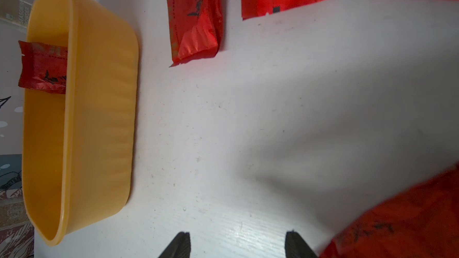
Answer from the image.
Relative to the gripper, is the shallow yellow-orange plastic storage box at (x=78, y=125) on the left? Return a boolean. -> True
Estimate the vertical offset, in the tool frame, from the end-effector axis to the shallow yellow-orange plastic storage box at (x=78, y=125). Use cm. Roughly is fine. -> up 3
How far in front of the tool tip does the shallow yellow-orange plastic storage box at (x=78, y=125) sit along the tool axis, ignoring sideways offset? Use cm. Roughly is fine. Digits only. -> 8
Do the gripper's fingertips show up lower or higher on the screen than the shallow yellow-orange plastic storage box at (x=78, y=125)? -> Lower
